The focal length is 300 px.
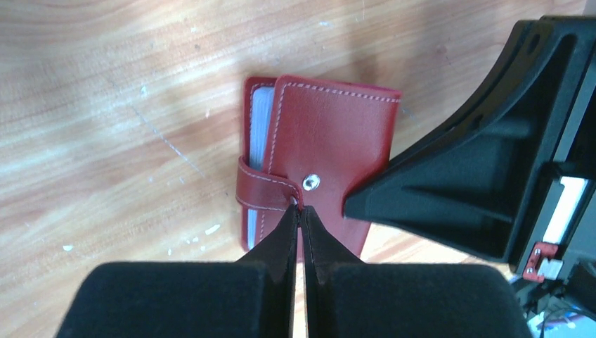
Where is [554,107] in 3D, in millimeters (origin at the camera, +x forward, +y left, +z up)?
(106, -89, 23)

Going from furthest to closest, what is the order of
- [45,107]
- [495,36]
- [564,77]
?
[495,36] > [45,107] > [564,77]

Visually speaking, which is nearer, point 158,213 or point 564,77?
point 564,77

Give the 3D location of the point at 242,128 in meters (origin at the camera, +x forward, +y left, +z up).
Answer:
(0.161, 0.032, 0.023)

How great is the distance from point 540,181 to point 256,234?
130mm

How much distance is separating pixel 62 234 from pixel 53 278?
0.026 m

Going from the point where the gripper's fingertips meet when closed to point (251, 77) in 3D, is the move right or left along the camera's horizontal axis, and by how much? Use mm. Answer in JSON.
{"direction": "left", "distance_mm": 25}

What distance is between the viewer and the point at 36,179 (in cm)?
13.5

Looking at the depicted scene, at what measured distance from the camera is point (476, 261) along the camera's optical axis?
28.7 centimetres

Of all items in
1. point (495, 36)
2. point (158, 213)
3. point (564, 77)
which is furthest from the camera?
point (495, 36)

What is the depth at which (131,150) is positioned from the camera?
14.5cm

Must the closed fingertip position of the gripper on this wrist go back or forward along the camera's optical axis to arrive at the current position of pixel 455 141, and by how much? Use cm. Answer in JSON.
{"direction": "back", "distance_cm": 1.9}

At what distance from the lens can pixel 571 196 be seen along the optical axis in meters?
0.110

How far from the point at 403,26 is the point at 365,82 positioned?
38 mm

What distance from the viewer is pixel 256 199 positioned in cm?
15.3

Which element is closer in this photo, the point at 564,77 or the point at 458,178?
the point at 564,77

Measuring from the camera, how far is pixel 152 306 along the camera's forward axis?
0.031 meters

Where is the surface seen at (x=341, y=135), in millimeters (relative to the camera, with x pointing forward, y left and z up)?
(145, -18, 17)

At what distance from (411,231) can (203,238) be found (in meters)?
0.116

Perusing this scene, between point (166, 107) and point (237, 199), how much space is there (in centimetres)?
5.7

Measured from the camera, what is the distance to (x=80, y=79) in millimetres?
128

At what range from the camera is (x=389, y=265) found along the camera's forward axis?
0.109ft

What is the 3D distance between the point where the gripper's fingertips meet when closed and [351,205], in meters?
0.029

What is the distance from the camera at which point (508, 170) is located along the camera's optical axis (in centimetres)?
13.2

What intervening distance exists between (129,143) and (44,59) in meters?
0.045

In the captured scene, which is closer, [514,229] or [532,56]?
[532,56]

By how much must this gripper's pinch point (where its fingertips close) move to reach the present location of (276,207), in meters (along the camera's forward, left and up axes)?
(0.005, 0.013, 0.001)
